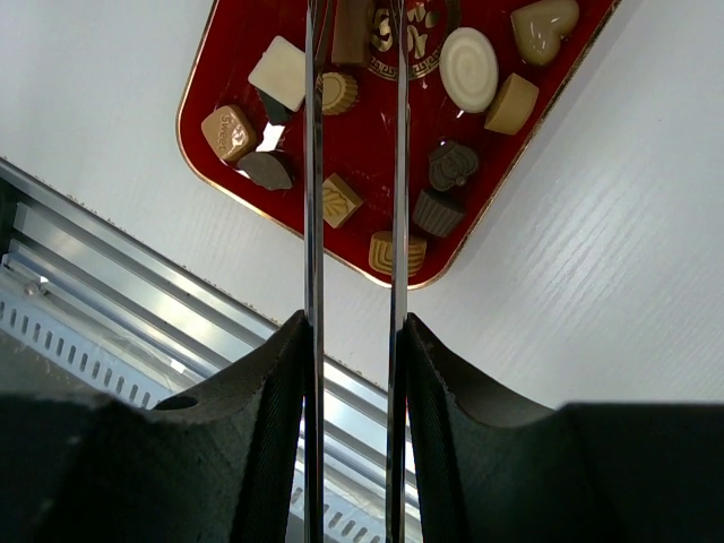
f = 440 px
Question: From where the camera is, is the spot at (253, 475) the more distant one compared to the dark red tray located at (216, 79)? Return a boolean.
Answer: False

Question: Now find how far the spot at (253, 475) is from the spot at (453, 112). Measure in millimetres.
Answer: 200 mm

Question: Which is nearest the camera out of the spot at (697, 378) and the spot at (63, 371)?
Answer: The spot at (697, 378)

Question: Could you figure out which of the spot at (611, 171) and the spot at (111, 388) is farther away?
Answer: The spot at (111, 388)

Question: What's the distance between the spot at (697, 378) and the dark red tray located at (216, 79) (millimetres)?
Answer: 304 mm

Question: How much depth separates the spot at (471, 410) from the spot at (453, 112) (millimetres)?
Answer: 149 mm

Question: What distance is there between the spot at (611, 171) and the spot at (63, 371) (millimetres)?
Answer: 394 mm

